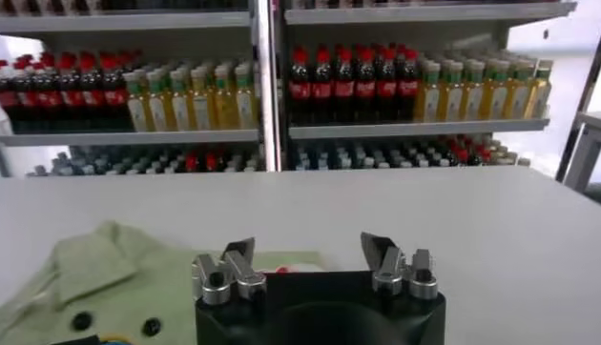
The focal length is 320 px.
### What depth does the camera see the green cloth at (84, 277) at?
12.4 inches

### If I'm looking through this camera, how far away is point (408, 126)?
41.4 inches

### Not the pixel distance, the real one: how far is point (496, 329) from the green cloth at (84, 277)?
15.1 inches

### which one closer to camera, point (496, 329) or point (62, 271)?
Point (496, 329)

